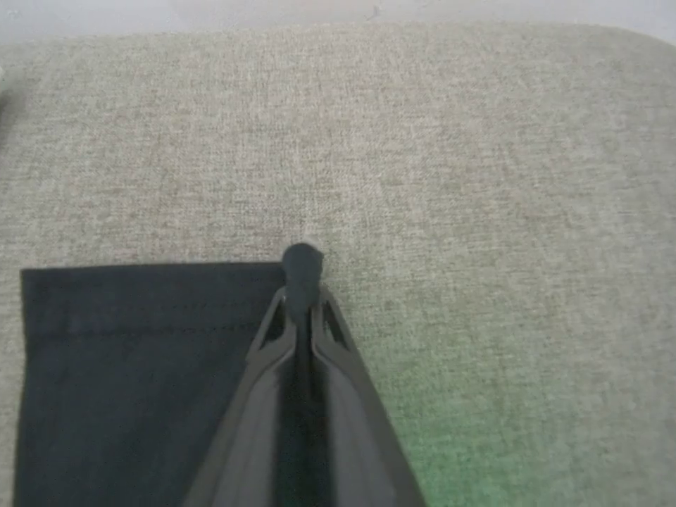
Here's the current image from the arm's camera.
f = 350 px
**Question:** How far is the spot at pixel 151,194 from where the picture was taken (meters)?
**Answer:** 0.119m

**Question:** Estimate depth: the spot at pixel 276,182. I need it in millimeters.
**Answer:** 127mm

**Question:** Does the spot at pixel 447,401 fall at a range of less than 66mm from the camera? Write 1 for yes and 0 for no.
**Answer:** 0

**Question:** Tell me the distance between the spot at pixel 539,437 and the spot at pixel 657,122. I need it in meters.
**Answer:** 0.158m

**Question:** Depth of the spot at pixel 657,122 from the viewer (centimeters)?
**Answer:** 17.0cm

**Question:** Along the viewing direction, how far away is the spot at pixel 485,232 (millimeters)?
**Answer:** 131mm

